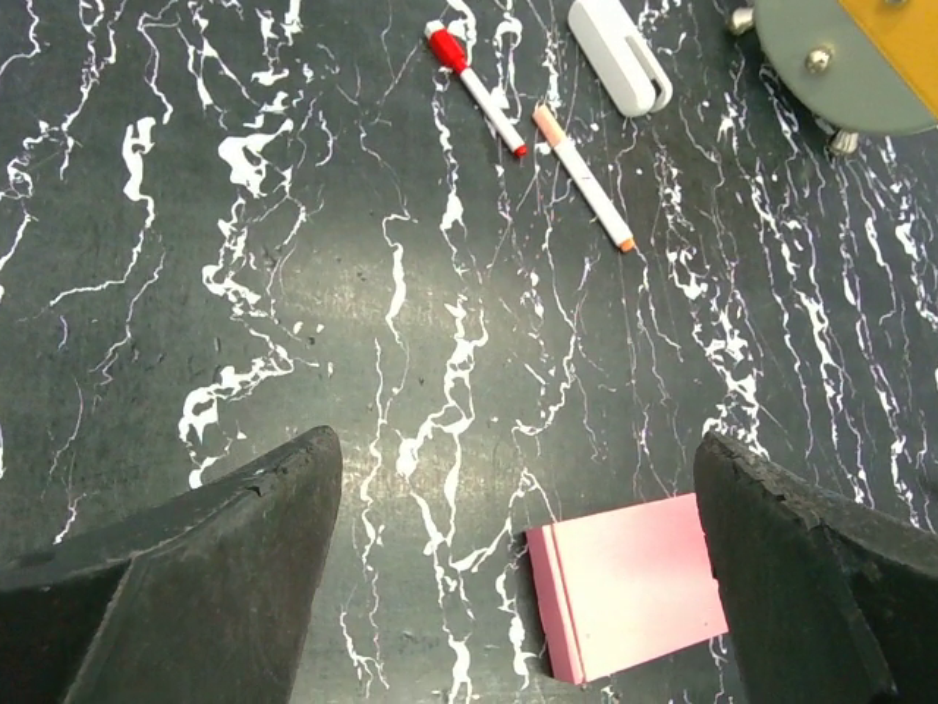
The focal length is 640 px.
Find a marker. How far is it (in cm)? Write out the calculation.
Location: (613, 223)
Opposite edges: (538, 108), (631, 250)
Size in the image = √((631 - 538)² + (250 - 108)²) = 170 px
True size ≈ 12.4 cm
Depth = focal length · true size / size in the image = 640 · 12.4 / 170 = 46.7 cm
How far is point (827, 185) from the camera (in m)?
0.600
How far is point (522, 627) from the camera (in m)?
0.342
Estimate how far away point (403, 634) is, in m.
0.315
